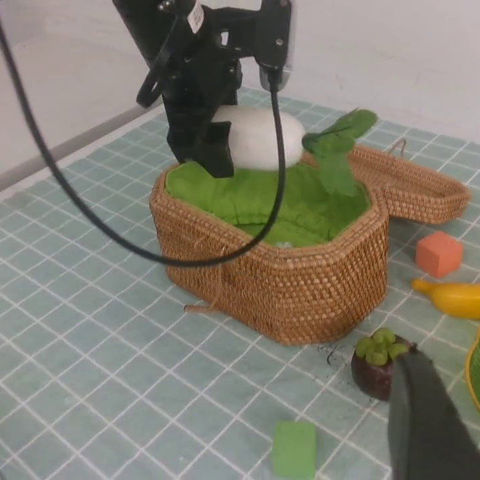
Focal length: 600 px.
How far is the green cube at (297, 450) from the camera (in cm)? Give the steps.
True size ≈ 3.7 cm
Edge pixels: (272, 450), (316, 450)
Apparent size = 316 - 272 = 44 px
Depth = focal length × true size / apparent size = 600 × 3.7 / 44 = 50.5 cm
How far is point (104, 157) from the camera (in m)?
1.037
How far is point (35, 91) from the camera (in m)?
1.323
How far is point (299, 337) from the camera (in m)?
0.629
